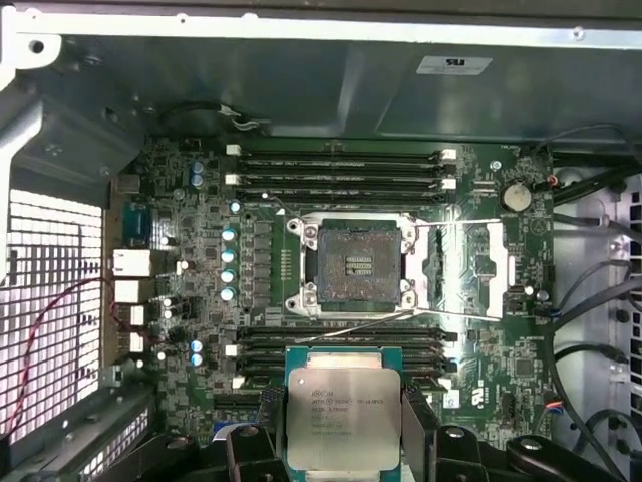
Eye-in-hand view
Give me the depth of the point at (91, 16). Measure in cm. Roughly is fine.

~13 cm

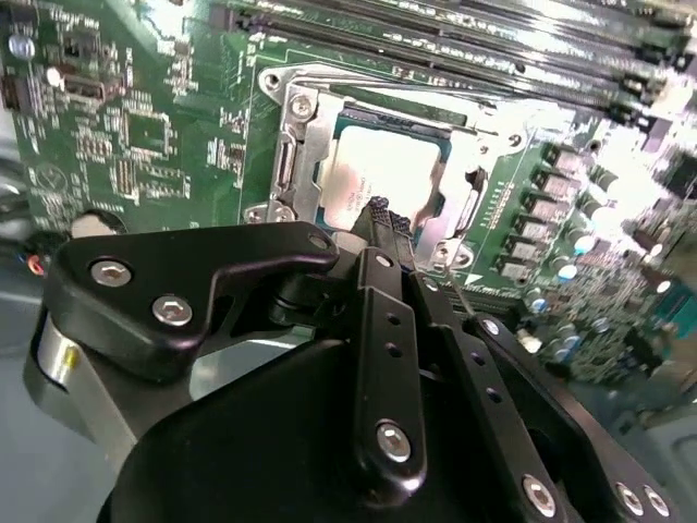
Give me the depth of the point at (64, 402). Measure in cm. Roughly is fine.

~8 cm

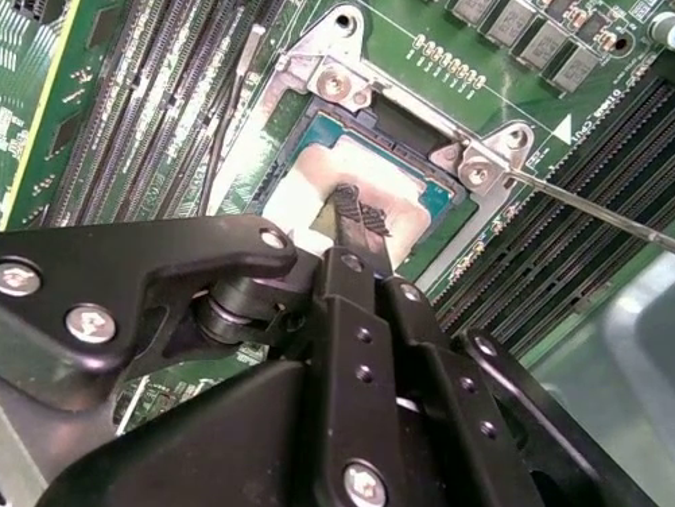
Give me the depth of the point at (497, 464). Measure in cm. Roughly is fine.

~8 cm

